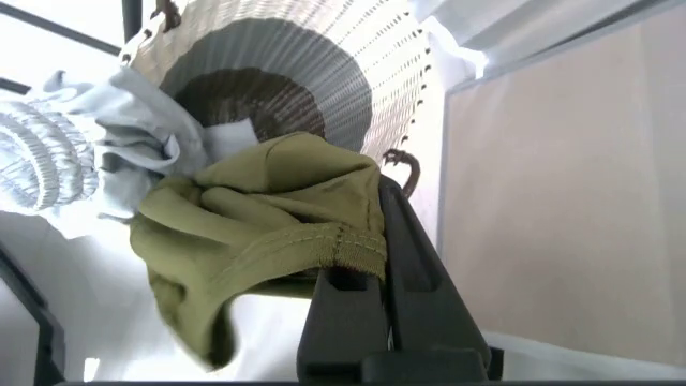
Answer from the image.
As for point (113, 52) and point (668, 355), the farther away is point (113, 52).
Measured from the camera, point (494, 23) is 46.0 inches away.
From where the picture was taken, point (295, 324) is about 33.4 inches away.
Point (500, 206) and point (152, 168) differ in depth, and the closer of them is point (152, 168).
